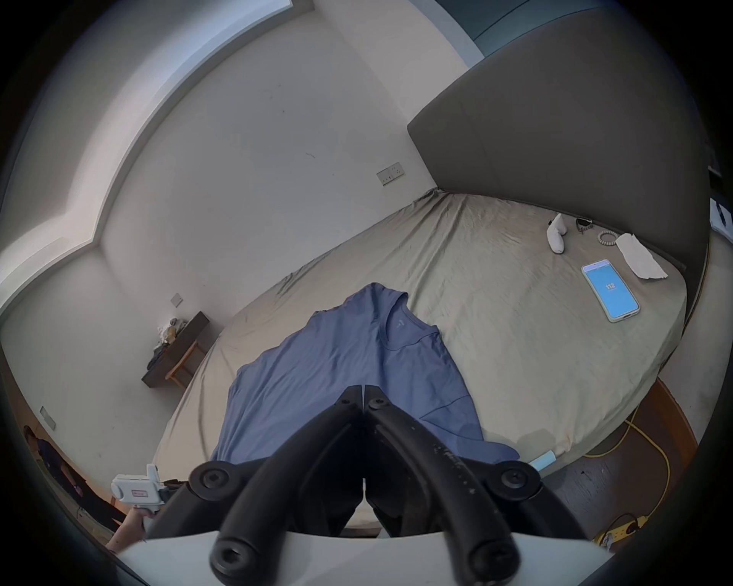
**Seen from the camera, which is farther off, pixel (535,310) or pixel (333,264)?**
Pixel (333,264)

**Is pixel (452,253) in excess of 52 inches from the lens? Write 1 for yes and 0 for no.**
0

**At what distance from the camera does pixel (266,253) appear? Report lengths in inches.**
58.5 inches

**what depth is pixel (325,337) at
Report lengths in inches.**
24.1 inches

**What's the z-distance of pixel (280,215) from the camera? Report lengths in inches.**
54.0 inches

